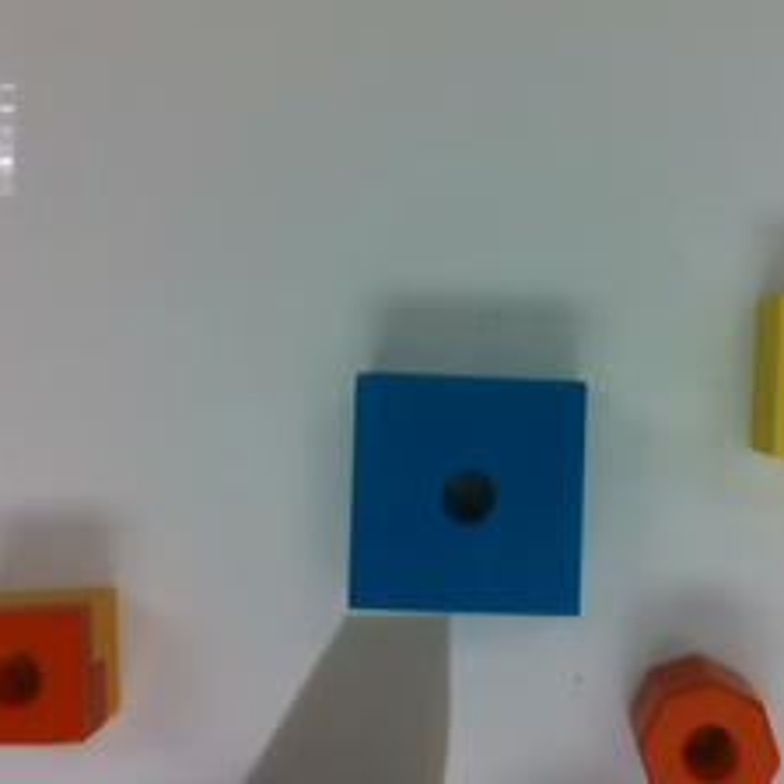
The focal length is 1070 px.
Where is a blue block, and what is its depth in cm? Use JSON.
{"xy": [442, 442], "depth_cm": 31.9}
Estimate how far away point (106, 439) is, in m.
0.346
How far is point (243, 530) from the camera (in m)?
0.346
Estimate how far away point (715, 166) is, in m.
0.347
